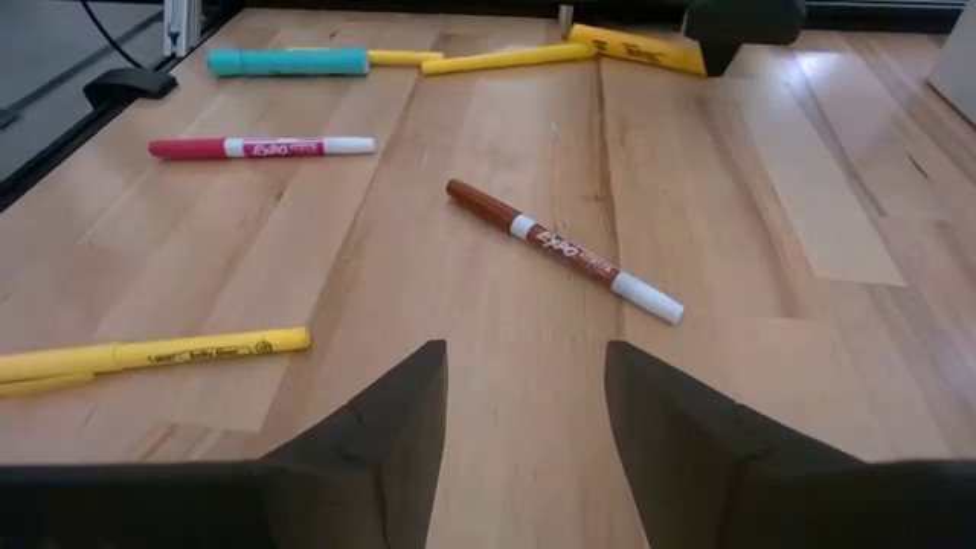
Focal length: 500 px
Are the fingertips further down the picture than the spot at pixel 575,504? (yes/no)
no
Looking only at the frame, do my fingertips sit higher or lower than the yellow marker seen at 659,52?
lower
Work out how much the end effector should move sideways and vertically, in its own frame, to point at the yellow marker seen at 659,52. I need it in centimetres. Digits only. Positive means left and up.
(-12.2, 8.5)
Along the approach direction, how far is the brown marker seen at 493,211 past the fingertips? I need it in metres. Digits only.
0.154
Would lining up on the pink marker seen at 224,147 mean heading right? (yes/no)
no
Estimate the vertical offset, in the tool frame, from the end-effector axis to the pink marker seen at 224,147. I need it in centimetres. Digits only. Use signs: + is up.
2.5
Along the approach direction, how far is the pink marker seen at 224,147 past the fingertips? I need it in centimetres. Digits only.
20.7
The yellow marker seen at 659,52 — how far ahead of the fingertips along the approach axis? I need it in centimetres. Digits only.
31.5
